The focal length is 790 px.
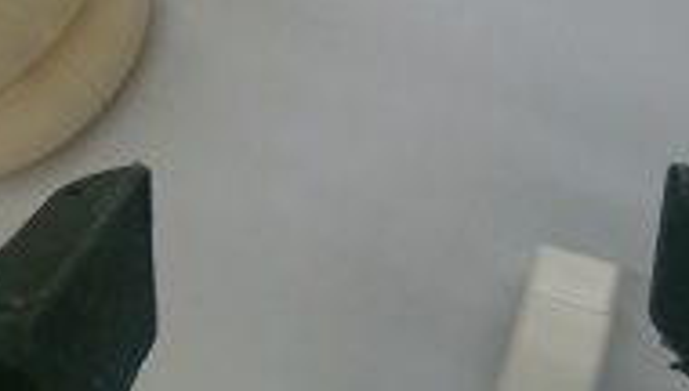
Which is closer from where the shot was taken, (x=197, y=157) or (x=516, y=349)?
(x=516, y=349)

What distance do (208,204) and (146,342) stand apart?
114 mm

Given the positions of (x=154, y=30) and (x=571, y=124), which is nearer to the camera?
(x=571, y=124)

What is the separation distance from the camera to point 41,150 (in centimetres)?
20.8

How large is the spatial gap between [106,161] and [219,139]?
3.2 centimetres

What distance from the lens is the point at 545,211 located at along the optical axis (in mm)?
197

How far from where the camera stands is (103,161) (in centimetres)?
21.9

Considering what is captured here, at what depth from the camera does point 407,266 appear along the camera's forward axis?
7.73 inches

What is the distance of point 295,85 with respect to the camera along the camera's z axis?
8.67 inches

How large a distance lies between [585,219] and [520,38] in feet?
0.179

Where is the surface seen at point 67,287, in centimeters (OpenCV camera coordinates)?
(-2.6, 0.9, 7.5)

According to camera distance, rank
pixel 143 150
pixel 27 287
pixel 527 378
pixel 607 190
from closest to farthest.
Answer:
pixel 27 287
pixel 527 378
pixel 607 190
pixel 143 150

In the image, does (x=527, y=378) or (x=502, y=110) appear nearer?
(x=527, y=378)

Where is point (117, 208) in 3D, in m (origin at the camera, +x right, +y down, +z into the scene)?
(-0.026, 0.001, 0.089)

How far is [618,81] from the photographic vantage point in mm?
207

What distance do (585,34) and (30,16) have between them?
0.466 feet

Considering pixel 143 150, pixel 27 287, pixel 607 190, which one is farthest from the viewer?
pixel 143 150

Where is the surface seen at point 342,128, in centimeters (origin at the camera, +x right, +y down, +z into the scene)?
(-0.1, -1.8, 21.3)

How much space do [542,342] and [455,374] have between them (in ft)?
0.089

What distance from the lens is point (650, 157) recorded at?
19.8 centimetres

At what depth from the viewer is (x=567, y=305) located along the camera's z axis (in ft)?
0.552

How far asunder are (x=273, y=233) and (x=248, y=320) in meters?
0.023

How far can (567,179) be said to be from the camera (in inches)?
7.85
